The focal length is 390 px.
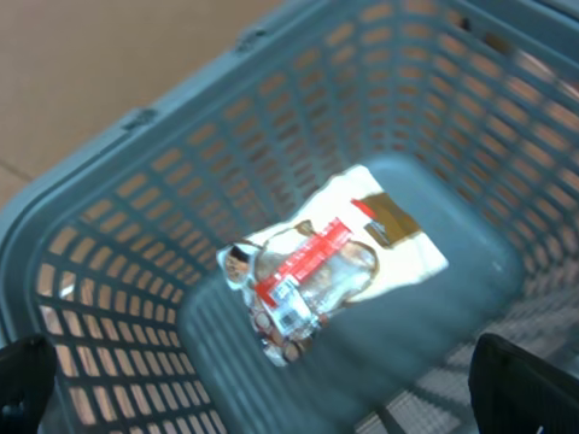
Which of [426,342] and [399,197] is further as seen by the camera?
[399,197]

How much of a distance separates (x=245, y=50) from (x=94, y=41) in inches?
5.83

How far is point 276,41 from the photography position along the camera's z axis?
30.6 cm

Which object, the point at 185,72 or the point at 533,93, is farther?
the point at 185,72

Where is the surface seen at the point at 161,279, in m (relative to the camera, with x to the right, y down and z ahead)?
(-0.144, 0.070, 0.427)

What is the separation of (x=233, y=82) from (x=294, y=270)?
21.6cm

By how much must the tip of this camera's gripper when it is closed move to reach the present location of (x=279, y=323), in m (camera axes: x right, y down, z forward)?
(-0.003, 0.082, 0.330)

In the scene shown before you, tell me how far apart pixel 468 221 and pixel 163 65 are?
1.226ft

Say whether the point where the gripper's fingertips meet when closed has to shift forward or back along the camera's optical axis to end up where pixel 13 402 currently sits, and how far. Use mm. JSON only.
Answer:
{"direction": "back", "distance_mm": 19}

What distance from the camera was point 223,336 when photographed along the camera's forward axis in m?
0.459

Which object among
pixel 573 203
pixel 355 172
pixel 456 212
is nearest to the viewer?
pixel 573 203

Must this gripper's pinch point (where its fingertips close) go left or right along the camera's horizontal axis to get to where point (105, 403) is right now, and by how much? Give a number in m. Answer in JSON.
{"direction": "left", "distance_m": 0.125}

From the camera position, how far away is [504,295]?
1.373 ft

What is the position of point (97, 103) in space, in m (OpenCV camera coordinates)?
(-0.193, -0.114, 0.376)

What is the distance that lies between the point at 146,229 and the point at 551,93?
1.127ft

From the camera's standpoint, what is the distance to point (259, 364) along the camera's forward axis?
0.439 metres

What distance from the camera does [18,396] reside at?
0.077 meters

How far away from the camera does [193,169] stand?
0.348m

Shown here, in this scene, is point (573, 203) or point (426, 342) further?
point (426, 342)

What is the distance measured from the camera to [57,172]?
282 mm

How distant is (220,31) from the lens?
406 mm

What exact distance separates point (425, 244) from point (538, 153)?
0.517 ft

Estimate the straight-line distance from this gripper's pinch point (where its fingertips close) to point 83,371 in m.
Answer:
0.244

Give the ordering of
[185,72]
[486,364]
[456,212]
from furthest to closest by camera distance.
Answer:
[456,212] > [185,72] > [486,364]

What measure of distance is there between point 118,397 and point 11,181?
248 mm

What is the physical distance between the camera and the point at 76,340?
291 mm

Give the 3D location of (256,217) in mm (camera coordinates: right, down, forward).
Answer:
(-40, 1, 460)
